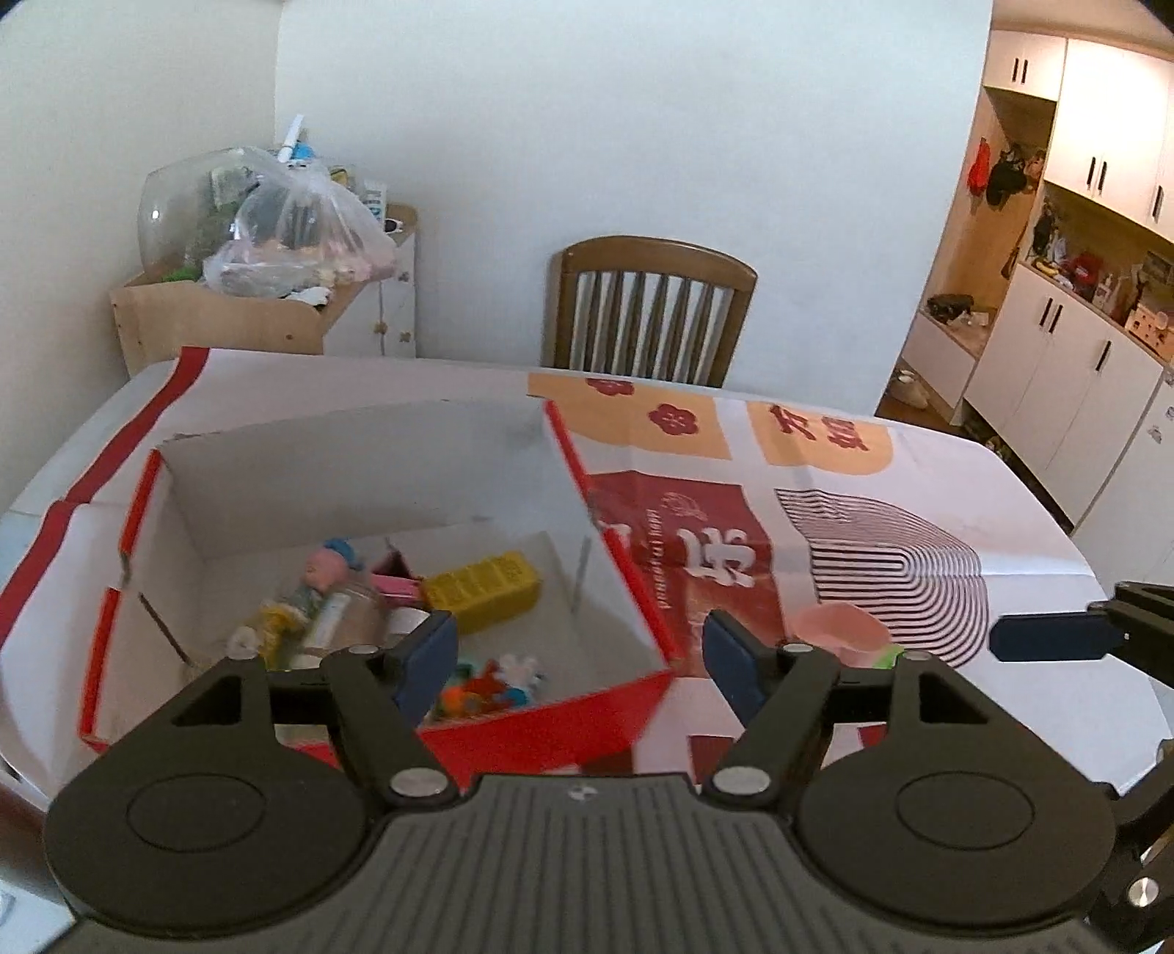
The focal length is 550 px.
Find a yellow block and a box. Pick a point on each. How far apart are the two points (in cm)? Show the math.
Yellow block: at (491, 591), depth ≈ 33.3 cm
Box: at (446, 481), depth ≈ 38.2 cm
Difference across the image ≈ 7.9 cm
Depth difference = 38.2 − 33.3 = 4.9 cm
Straight-line distance = √(difference across the image² + depth difference²) = √(7.9² + 4.9²) = 9.3 cm
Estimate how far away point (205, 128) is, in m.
0.61
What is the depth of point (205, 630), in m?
0.30
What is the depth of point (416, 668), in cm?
11.4
